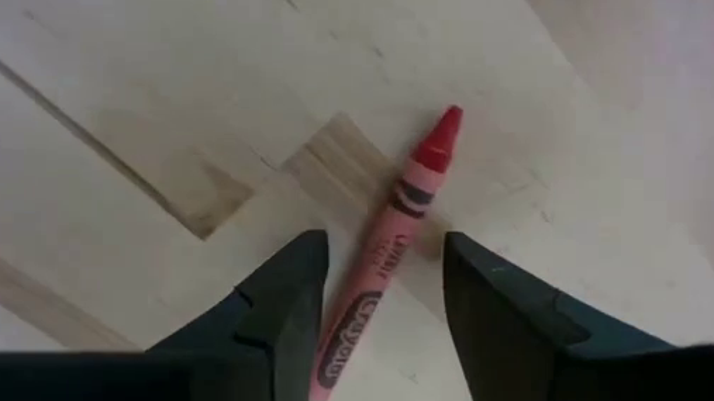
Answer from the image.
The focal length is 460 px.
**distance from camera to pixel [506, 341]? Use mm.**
Estimated at 76 mm.

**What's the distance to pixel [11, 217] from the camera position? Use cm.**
I'd say 9.6 cm.

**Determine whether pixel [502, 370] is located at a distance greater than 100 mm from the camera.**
no

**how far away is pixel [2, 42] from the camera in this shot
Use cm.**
That's 8.4 cm.

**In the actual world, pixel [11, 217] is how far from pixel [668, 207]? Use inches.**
6.1 in or so.

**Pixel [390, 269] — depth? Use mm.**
About 107 mm from the camera.

